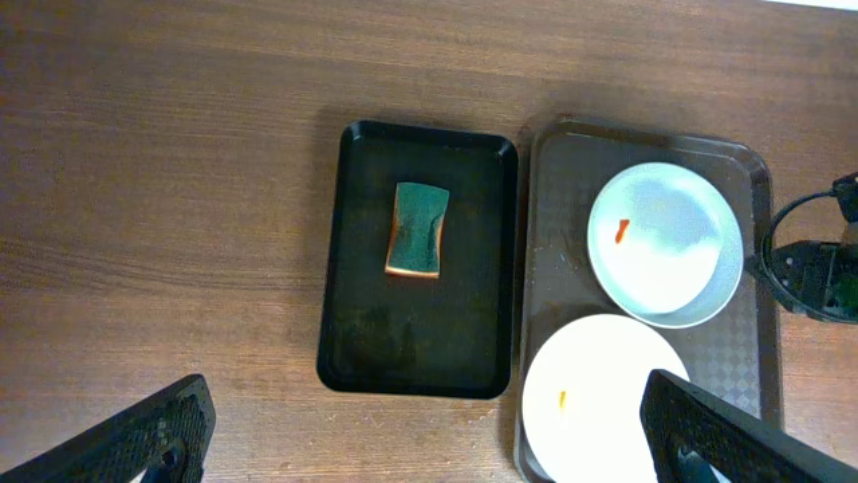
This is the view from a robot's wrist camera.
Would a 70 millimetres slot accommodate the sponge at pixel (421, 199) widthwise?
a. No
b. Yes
b
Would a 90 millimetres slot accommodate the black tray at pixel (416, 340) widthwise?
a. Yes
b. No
b
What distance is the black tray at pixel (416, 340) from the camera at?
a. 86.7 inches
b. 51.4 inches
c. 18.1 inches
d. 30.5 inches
c
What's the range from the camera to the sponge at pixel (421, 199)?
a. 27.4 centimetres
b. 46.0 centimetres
b
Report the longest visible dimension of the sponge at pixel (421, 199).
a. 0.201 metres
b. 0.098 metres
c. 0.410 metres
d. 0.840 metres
b
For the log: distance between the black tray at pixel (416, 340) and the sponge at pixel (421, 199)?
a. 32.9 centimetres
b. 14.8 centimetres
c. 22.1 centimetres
b
